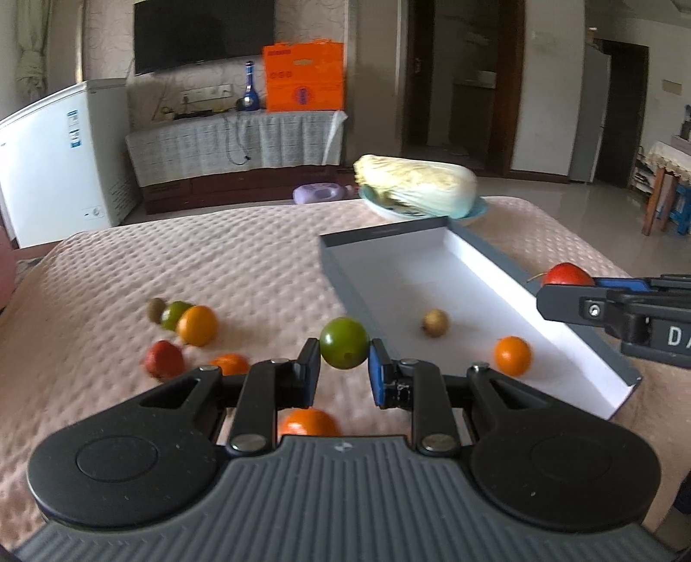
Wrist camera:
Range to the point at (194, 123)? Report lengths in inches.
Approx. 56.7 in.

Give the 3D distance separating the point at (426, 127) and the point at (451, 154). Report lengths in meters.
Approx. 0.480 m.

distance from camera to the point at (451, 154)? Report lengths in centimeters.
Approx. 296.6 cm.

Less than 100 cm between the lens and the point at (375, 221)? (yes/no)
Yes.

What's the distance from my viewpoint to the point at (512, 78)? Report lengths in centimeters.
Approx. 198.2 cm.

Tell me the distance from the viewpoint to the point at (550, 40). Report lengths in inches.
Approx. 68.0 in.

